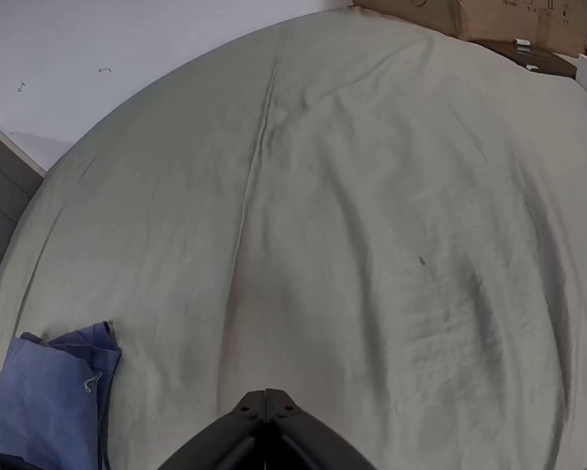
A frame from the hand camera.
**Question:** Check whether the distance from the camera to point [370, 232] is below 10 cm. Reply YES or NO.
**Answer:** NO

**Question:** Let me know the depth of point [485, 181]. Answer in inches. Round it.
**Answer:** approx. 7 in

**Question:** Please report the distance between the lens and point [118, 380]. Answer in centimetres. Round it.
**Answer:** approx. 17 cm

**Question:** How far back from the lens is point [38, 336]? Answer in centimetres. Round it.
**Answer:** approx. 24 cm

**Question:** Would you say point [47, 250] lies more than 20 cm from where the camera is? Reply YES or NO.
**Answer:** YES

